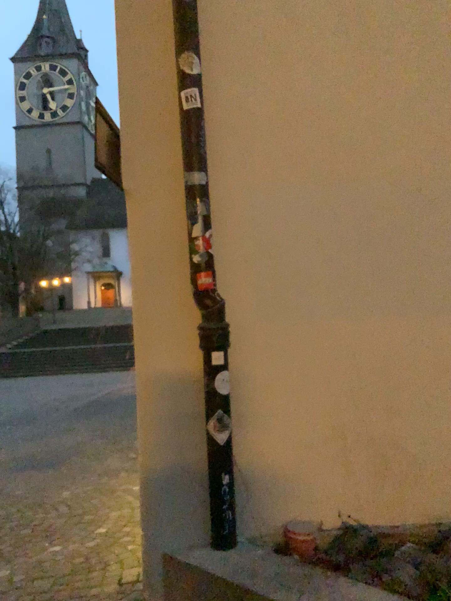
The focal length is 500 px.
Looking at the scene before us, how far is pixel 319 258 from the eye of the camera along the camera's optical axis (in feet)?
6.82

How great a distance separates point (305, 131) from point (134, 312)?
1.03m

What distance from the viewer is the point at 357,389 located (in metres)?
2.07

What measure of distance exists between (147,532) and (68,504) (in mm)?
2875

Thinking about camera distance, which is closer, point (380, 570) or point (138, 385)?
point (380, 570)

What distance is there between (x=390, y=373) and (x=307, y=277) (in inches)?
20.5

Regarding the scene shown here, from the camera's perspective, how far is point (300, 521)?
6.70 feet

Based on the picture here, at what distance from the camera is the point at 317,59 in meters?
2.09

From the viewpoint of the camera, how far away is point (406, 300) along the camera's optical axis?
6.84 feet

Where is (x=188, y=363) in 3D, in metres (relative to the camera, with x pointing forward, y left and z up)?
(2.04, 0.15, -0.28)

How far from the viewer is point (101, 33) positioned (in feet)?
6.88

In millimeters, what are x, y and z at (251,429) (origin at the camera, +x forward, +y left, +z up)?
(2055, -110, -555)

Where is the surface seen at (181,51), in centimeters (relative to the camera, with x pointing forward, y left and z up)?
(201, 17, 97)

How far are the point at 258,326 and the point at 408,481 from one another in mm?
885

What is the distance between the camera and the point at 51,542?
147 inches

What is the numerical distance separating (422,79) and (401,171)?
39cm

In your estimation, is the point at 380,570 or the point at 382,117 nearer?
the point at 380,570

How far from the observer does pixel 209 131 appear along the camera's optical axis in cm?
206

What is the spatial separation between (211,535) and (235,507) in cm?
14

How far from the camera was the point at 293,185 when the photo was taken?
2.08 meters

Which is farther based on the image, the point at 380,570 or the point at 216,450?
the point at 216,450
